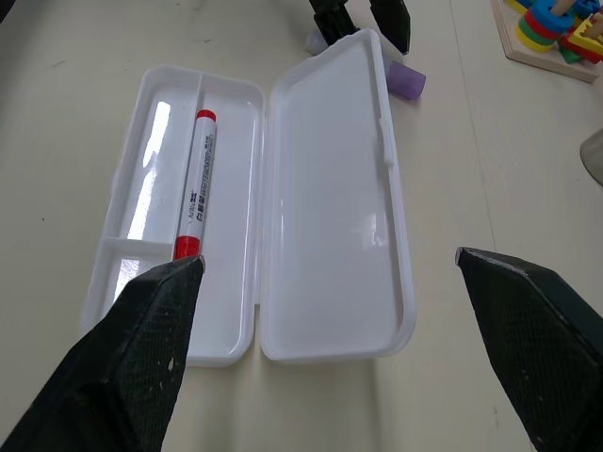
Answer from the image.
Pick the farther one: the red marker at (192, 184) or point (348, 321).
The red marker at (192, 184).
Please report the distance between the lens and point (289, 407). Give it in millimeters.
About 209 millimeters.
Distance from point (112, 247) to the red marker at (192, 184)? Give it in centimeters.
About 5.9 centimeters.
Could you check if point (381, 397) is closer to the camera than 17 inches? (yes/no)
Yes.
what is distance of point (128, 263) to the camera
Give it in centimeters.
About 21.2 centimeters.
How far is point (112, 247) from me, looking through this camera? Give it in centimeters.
About 21.3 centimeters.
